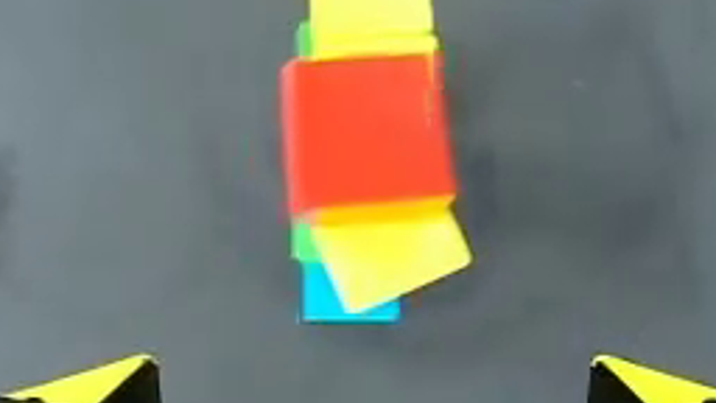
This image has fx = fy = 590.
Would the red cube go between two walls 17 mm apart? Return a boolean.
false
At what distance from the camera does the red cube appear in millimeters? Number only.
110
